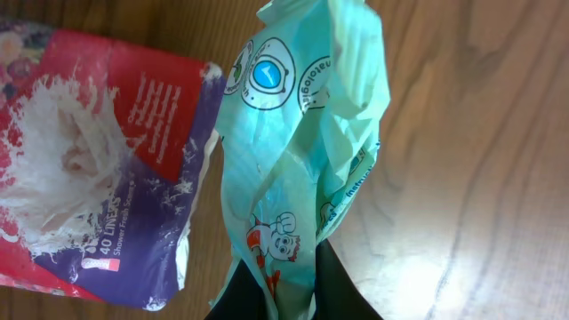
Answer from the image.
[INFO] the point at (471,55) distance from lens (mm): 208
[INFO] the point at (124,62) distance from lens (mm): 137
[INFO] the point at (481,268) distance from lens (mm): 213
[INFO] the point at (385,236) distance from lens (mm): 206
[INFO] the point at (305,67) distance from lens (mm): 72
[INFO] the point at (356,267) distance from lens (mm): 205
